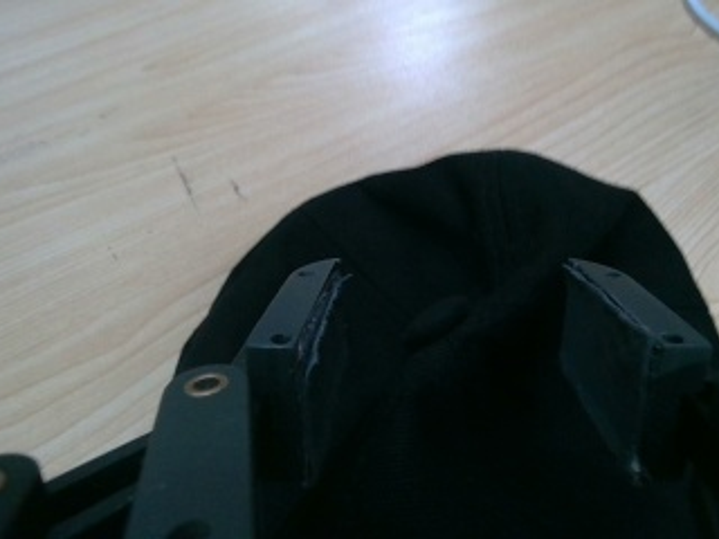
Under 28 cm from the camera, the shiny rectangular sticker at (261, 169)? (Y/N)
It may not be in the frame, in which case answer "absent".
absent

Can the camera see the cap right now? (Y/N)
Y

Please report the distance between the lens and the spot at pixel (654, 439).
Around 6.9 cm.

